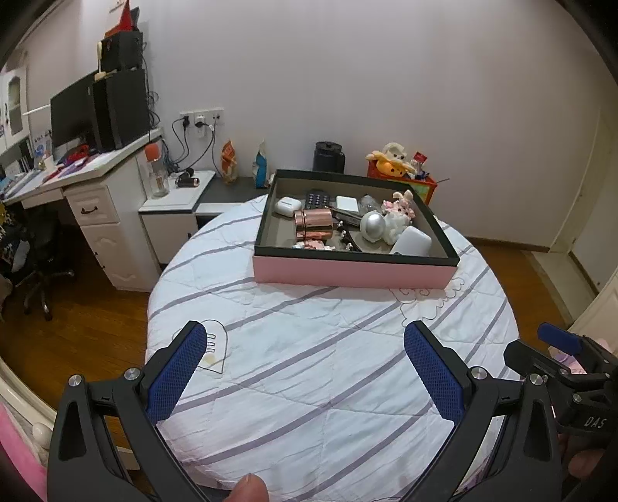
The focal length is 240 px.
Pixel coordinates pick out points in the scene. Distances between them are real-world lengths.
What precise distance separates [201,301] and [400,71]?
128.5 cm

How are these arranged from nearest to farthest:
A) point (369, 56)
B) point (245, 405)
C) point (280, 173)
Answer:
point (245, 405)
point (280, 173)
point (369, 56)

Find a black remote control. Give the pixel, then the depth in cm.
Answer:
(317, 199), 43.3 cm

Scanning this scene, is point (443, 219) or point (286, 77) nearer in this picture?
point (286, 77)

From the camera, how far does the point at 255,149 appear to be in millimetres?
1143

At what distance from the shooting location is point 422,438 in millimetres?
159

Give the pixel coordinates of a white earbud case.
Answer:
[288, 207]

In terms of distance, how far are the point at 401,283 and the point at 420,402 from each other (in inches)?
6.44

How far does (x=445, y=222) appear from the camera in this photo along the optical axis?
1.485 m

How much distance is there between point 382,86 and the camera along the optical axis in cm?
92.1

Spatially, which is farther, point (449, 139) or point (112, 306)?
point (449, 139)

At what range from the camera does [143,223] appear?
96.6 centimetres

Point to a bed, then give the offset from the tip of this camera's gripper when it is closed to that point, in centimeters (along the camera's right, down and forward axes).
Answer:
(328,367), offset (2.7, 8.2, 9.5)

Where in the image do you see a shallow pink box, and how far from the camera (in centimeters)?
(352,272), 29.2 centimeters

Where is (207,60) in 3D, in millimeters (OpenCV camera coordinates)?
(-461, -934, 797)

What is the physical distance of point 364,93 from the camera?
0.954m

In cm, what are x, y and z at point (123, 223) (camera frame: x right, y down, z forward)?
(-76.7, -13.2, 79.7)

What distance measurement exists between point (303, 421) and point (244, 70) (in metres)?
1.263

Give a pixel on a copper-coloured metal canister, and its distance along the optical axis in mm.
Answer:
(314,226), 325 mm

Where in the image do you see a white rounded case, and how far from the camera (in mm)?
[411, 241], 319 mm

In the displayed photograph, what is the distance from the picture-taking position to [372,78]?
89.6 centimetres

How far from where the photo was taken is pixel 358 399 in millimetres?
198

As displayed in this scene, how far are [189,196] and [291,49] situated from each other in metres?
0.851
